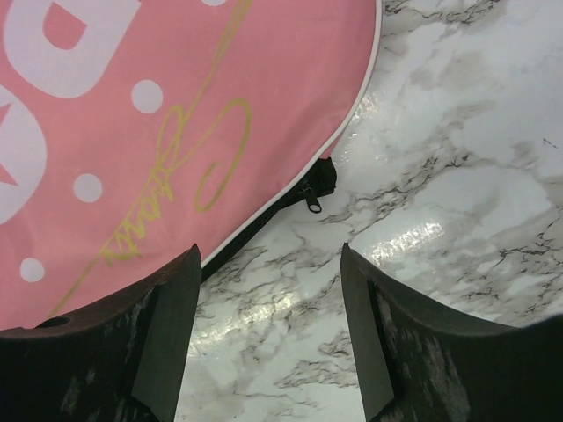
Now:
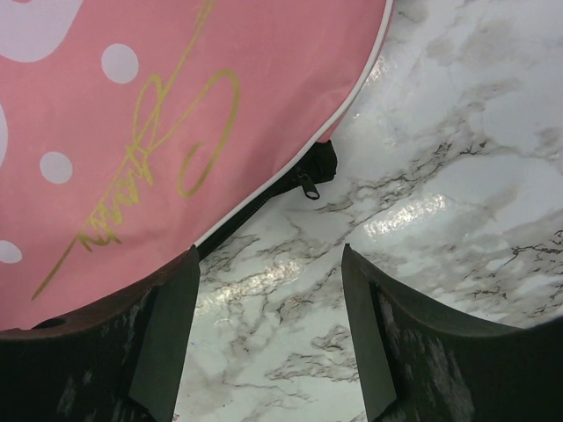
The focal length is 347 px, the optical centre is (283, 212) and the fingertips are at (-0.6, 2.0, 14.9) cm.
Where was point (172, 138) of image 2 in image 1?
[191, 159]
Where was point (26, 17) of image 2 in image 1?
[69, 61]
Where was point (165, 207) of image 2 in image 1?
[183, 222]
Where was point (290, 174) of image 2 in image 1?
[297, 187]
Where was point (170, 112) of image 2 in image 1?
[189, 136]
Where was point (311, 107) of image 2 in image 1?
[313, 128]
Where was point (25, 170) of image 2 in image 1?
[60, 191]
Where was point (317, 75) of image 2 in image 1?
[317, 100]
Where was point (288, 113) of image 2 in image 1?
[294, 134]
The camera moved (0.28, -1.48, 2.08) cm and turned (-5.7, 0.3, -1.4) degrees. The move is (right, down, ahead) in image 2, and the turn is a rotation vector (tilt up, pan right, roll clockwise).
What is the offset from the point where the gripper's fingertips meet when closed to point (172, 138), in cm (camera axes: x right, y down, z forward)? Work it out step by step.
Match in image 1: (191, 159)
Lens distortion: small
With the camera's turn undone = (191, 159) rotated by (5.7, -0.3, 1.4) degrees = (189, 121)
Disparity in x = 189 - 172 = 17 px
Pixels from centre = 189 - 283 = -94 px
Depth = (focal length * move right - pixels from centre * move ahead) / disparity = (347 * 0.28 - (-94) * 2.08) / 17 = (97.16 - (-195.52)) / 17 = 292.68 / 17 = 17.2 cm
Right of the camera = (x - centre x) * depth / focal length = (172 - 283) * 17.2 / 347 = -5.5 cm
Down from the camera = (y - centre y) * depth / focal length = (138 - 212) * 17.2 / 347 = -3.7 cm
Offset = (right, down, depth) - fingertips = (-5.5, -3.7, 17.2) - (-0.6, 2.0, 14.9) = (-4.9, -5.7, 2.3) cm
Between the fingers? no
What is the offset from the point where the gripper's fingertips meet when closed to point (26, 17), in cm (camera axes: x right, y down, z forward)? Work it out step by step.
Match in image 1: (69, 61)
Lens distortion: small
With the camera's turn undone = (69, 61) rotated by (5.7, -0.3, 1.4) degrees = (60, 12)
Disparity in x = 60 - 26 = 34 px
Pixels from centre = 60 - 283 = -223 px
Depth = (focal length * move right - pixels from centre * move ahead) / disparity = (347 * 0.28 - (-223) * 2.08) / 34 = (97.16 - (-463.84)) / 34 = 561 / 34 = 16.5 cm
Right of the camera: about -12.4 cm
Down from the camera: about -9.4 cm
Offset = (right, down, depth) - fingertips = (-12.4, -9.4, 16.5) - (-0.6, 2.0, 14.9) = (-11.8, -11.4, 1.6) cm
Between the fingers? no
